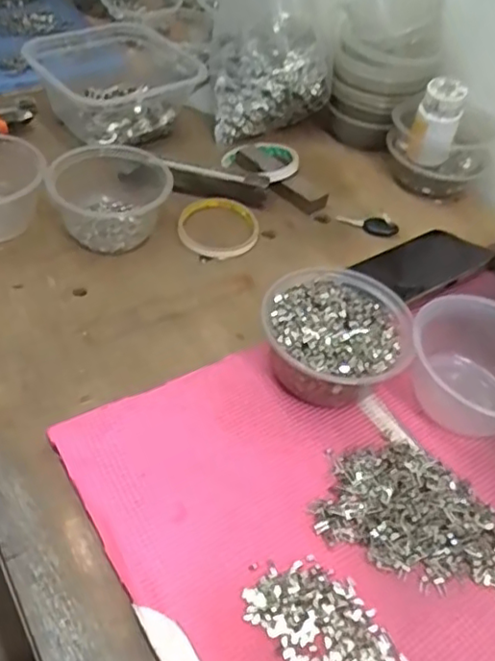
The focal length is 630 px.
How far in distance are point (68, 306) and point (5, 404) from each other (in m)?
0.11

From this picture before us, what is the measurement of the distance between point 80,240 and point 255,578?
353 mm

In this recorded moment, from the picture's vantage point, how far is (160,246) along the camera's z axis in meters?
0.61

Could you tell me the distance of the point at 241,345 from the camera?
53.8 cm

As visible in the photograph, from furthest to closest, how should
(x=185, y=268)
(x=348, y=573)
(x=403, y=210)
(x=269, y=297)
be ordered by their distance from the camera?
1. (x=403, y=210)
2. (x=185, y=268)
3. (x=269, y=297)
4. (x=348, y=573)

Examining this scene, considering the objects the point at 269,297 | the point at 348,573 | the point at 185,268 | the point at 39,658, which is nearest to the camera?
the point at 39,658

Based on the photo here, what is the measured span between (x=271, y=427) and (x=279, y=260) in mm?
203

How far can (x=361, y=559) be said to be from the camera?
411 millimetres

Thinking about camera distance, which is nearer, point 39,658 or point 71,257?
point 39,658

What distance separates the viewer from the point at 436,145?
679mm

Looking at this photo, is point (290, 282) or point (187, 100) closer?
point (290, 282)

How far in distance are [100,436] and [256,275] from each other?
0.24m

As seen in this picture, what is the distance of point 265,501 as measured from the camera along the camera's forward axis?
43.1 centimetres

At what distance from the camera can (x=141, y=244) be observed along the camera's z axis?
1.996 ft

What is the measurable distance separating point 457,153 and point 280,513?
0.47 metres

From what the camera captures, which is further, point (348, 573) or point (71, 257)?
point (71, 257)

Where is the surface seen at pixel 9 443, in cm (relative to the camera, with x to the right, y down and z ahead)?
(-17.3, 8.2, 44.5)

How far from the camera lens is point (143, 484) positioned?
1.407ft

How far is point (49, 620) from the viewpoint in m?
0.37

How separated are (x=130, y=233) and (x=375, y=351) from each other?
27.4 cm

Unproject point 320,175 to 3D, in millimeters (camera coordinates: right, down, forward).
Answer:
(86, -184, 750)

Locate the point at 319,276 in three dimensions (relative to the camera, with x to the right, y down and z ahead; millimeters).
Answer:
(58, -44, 513)

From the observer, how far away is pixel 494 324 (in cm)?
49.3
